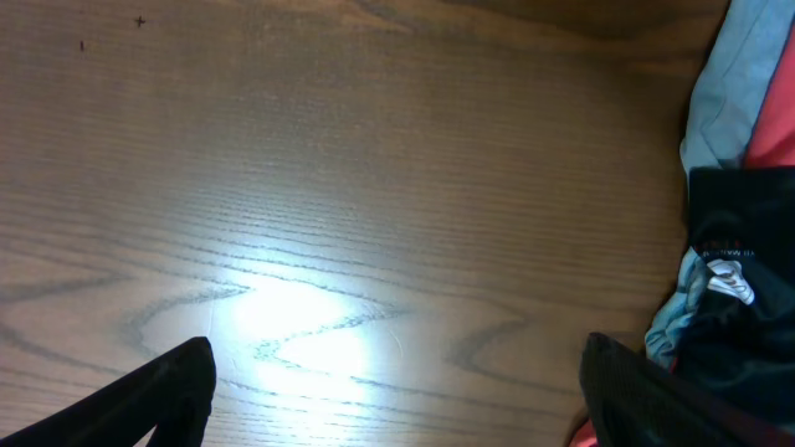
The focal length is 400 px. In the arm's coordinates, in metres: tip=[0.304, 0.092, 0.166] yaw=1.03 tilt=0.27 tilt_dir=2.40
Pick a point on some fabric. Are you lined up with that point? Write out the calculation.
Fabric: pixel (772, 148)
Going straight down, the gripper lands at: (381, 229)
Offset right in the picture ≈ 0.251 m
Offset up in the picture ≈ 0.055 m
Picture right, in the arm's axes = (cos(yaw), sin(yaw)) = (cos(1.03), sin(1.03)) = (0.515, 0.857)
Picture up, in the arm's axes = (-sin(yaw), cos(yaw)) = (-0.857, 0.515)
Move = offset right * picture right + offset up * picture up = 0.251 * (0.515, 0.857) + 0.055 * (-0.857, 0.515) = (0.082, 0.243) m
New position = tip + move = (0.304, 0.092) + (0.082, 0.243) = (0.386, 0.335) m
Distance to move = sqrt(0.082^2 + 0.243^2) = 0.256 m
Lined up (within 0.02 m)? 0.256 >= 0.02, so no
